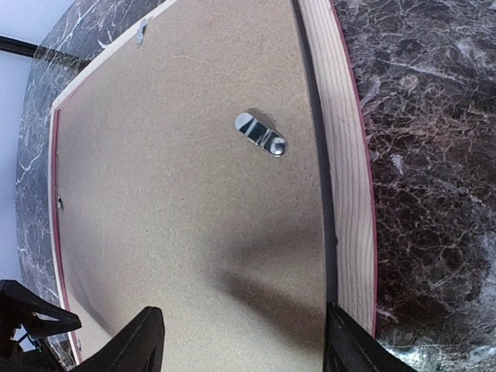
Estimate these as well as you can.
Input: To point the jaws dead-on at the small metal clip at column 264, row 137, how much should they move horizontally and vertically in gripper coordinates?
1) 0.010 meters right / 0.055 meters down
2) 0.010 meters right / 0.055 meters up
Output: 2
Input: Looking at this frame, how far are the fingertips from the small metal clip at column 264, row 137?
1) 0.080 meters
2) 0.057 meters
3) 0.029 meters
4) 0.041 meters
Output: 1
